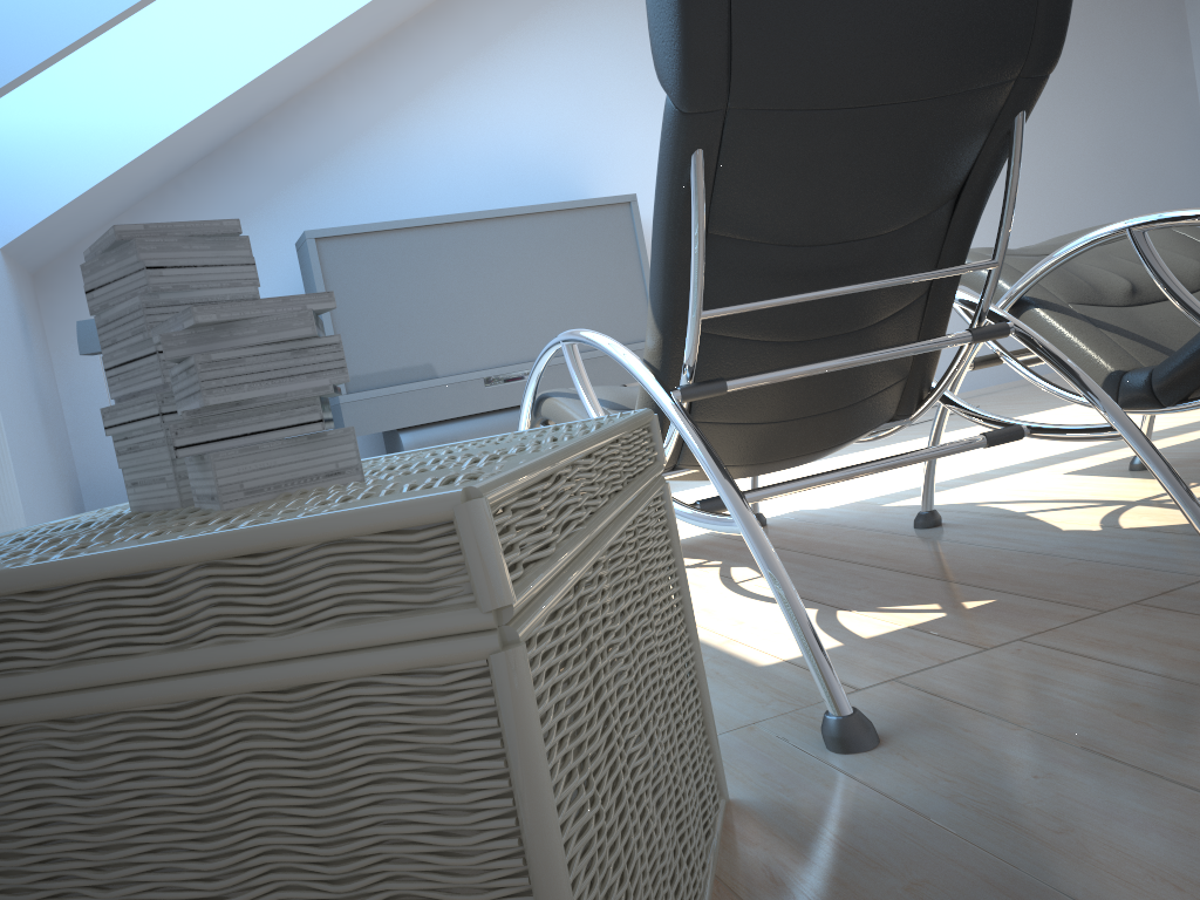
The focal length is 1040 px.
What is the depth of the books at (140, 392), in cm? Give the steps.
Edges: (153, 224), (192, 505)
Actual span ≈ 31.2 cm
Span in the image = √((192 − 153)² + (505 − 224)²) = 284 px
Depth = focal length × actual span ÷ span in the image = 1040 × 31.2 ÷ 284 = 114.3 cm
